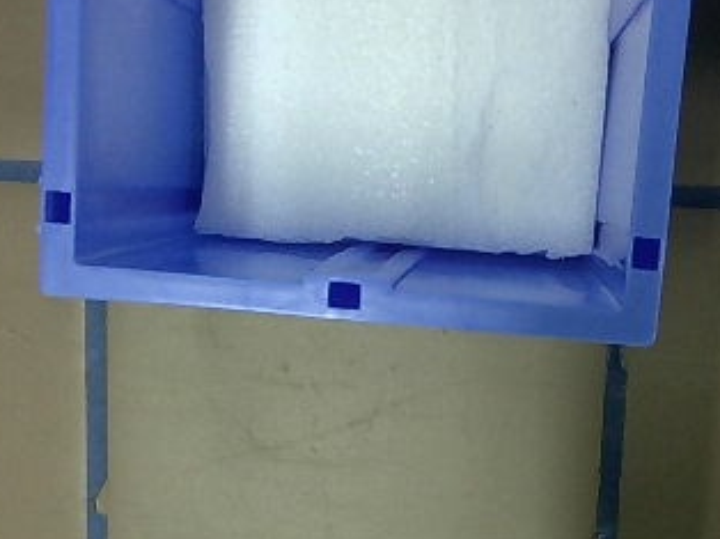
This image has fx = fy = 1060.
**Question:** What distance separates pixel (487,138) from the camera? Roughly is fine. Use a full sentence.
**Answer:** In this image, the depth of pixel (487,138) is roughly 44 centimeters.

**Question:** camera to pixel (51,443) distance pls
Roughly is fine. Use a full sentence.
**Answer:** In camera coordinates, pixel (51,443) has a depth of 51 centimeters.

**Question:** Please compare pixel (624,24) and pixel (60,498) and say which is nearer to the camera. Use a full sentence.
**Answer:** From the camera's viewpoint, the closer of pixel (624,24) and pixel (60,498) is pixel (624,24).

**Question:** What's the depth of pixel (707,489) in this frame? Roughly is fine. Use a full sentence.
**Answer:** Pixel (707,489) has a depth from the camera of 47 centimeters.

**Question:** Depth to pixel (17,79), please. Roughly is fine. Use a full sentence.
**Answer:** The distance between the lens and pixel (17,79) is 50 centimeters.

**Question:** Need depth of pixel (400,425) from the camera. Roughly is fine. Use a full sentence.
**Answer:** The distance between the lens and pixel (400,425) is 49 centimeters.

